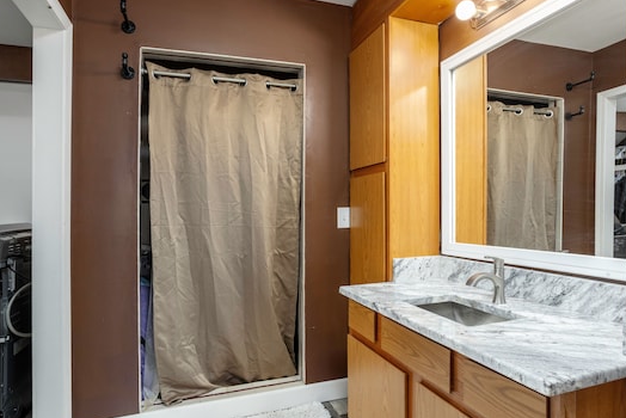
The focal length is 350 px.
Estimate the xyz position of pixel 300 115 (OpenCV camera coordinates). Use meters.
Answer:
(-0.08, -0.60, 2.24)

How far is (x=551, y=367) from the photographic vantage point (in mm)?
866

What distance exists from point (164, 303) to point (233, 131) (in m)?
1.09

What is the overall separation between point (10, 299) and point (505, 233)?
2.60 m

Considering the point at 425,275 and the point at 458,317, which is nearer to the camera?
the point at 458,317

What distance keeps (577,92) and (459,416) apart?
1266 millimetres

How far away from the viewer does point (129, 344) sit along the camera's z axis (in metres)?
1.90

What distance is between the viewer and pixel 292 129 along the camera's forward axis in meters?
2.25

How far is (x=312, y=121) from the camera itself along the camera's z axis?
225 cm

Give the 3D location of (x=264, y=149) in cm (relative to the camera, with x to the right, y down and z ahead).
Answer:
(-31, -37, 218)

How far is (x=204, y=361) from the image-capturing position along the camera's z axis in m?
2.09

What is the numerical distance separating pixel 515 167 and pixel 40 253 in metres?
2.30

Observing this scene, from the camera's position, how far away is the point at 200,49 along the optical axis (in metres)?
2.02

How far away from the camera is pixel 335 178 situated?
2.29 meters

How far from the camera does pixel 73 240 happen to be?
5.93 feet

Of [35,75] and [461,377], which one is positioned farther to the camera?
[35,75]

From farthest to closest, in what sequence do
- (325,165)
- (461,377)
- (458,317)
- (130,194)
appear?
1. (325,165)
2. (130,194)
3. (458,317)
4. (461,377)

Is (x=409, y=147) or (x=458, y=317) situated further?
(x=409, y=147)

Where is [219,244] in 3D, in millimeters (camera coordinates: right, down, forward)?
(-572, 214, 2109)

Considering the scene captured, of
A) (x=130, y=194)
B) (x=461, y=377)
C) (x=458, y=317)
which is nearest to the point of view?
(x=461, y=377)

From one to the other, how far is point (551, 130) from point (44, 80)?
233 centimetres

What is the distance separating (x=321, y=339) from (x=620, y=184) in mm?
1706

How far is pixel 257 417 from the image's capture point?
2052 millimetres
